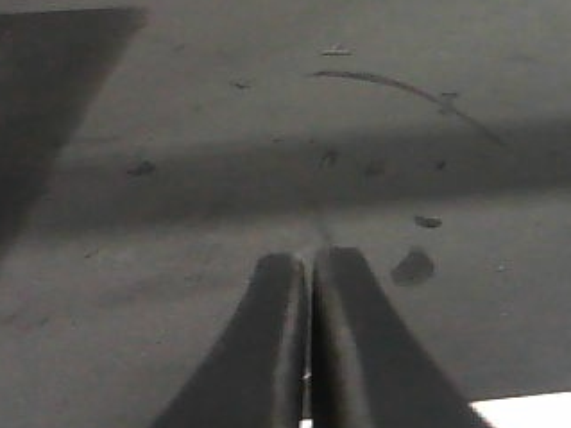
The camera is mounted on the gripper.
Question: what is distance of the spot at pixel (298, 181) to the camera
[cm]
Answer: 47.2 centimetres

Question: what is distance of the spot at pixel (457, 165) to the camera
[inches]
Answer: 18.7 inches

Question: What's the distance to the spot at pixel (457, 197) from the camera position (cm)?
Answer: 44.7 centimetres

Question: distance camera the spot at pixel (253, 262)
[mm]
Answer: 413 millimetres

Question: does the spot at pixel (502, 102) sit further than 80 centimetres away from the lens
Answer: no

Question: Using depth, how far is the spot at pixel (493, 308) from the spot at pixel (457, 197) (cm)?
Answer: 8.6 centimetres

